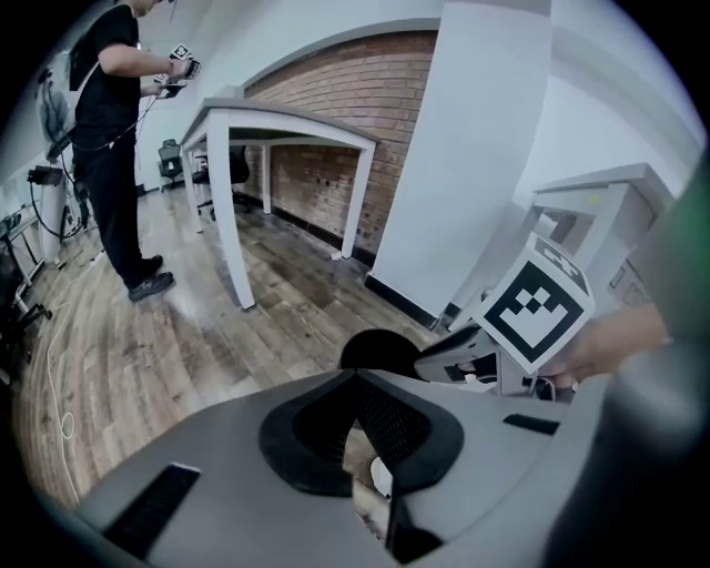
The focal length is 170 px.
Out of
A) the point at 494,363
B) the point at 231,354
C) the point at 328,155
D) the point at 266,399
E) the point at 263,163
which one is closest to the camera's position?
the point at 266,399

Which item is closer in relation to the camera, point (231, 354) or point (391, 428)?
point (391, 428)

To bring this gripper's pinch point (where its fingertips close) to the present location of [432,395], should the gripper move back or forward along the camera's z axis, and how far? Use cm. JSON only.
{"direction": "back", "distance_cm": 4.7}

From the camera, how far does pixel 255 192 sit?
1.653 metres

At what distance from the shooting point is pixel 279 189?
138.6 cm

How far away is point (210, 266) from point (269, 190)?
1.041m

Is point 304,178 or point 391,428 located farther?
point 304,178

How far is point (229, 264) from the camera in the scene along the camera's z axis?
530 mm

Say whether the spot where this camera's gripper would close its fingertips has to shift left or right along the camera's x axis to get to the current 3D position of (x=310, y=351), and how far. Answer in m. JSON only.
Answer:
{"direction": "left", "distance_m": 0.172}

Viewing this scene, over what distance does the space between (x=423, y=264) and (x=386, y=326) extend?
33.1cm

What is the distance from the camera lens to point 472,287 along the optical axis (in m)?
0.768

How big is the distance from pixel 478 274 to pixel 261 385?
104.0 cm

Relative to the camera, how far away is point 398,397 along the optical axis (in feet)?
0.213

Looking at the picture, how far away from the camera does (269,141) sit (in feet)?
3.490

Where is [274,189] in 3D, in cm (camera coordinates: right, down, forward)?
(-76.5, -94.3, 142.5)

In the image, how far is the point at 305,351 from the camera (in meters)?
0.606

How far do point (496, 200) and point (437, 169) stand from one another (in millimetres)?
236

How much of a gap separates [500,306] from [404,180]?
0.674 meters

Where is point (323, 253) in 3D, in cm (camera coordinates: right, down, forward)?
(-20.8, -22.4, 115.7)

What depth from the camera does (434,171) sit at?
0.516 meters

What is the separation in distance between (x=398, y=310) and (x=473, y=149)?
30.36 inches

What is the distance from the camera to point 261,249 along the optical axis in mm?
1069

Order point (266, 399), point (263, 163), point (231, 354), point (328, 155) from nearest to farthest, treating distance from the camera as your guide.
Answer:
point (266, 399) < point (231, 354) < point (328, 155) < point (263, 163)

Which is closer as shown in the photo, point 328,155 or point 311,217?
point 328,155

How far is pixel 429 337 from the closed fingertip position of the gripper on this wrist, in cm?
77.4

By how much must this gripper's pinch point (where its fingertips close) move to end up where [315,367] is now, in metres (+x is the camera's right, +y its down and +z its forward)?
(-0.142, 0.245, 0.453)

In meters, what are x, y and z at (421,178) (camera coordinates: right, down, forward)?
(0.262, -0.414, 0.557)
